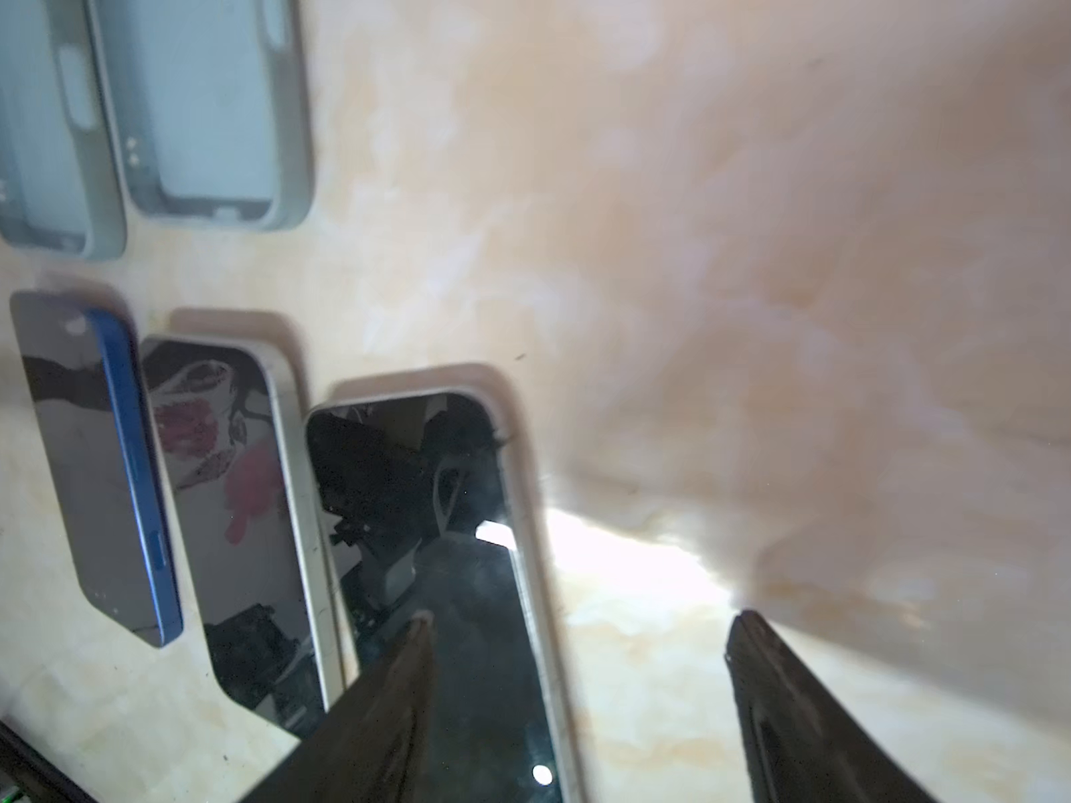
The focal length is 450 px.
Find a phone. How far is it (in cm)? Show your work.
Position in the image: (73, 341)
Opposite edges: (64, 296), (151, 644)
Span in pixels = √((151 - 64)² + (644 - 296)²) = 359 px
Actual span ≈ 14.8 cm
Depth = focal length · actual span / span in pixels = 450 · 14.8 / 359 = 18.6 cm
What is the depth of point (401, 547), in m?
0.132
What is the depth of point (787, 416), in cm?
9.1
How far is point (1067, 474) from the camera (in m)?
0.076
